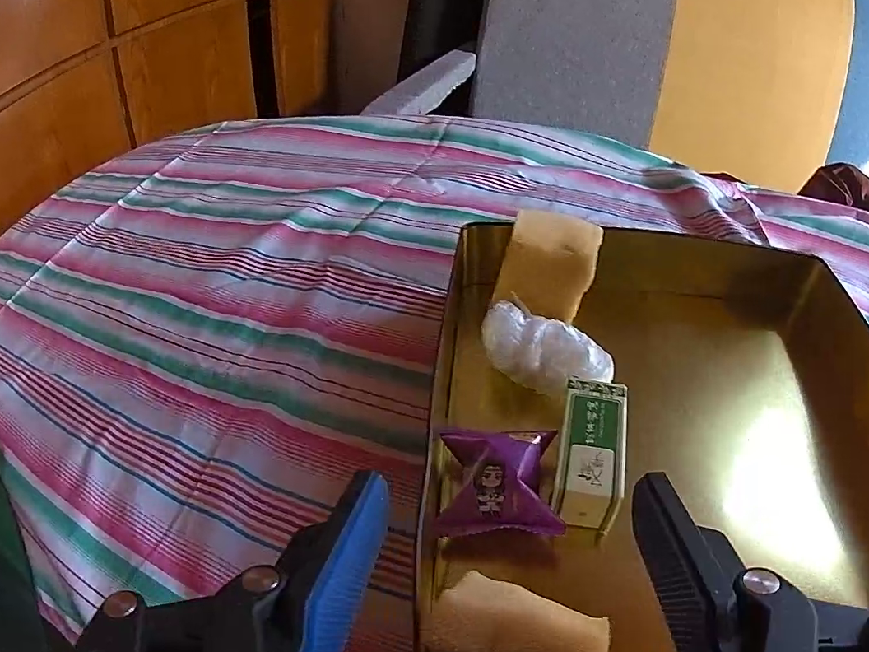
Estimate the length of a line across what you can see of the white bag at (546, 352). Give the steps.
True size ≈ 4.0 cm
Edge pixels: (530, 388), (561, 321)
Apparent size = √((561 - 530)² + (388 - 321)²) = 74 px
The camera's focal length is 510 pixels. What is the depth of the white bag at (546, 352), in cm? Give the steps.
Distance = focal length · true size / apparent size = 510 · 4.0 / 74 = 27.6 cm
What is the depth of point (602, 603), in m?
0.205
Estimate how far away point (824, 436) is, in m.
0.276
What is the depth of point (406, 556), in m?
0.217
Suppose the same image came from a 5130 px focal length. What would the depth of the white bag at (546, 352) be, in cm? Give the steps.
Distance = focal length · true size / apparent size = 5130 · 4.0 / 74 = 277.3 cm
